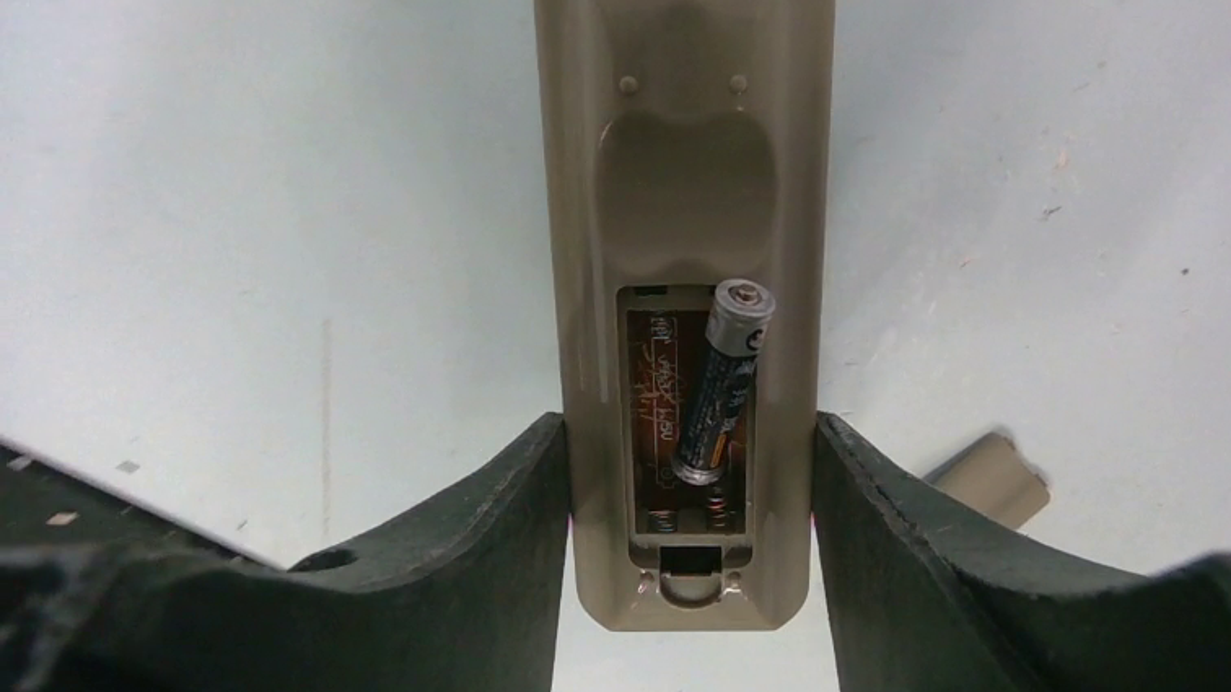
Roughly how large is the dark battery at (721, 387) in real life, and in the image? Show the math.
Physical span ~ 4.0 cm
Endpoints: (695, 485), (750, 280)
Span in the image = sqrt((750 - 695)**2 + (485 - 280)**2) = 212 px
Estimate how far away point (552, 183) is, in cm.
11.8
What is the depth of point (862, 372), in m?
0.168
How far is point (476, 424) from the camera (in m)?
0.176
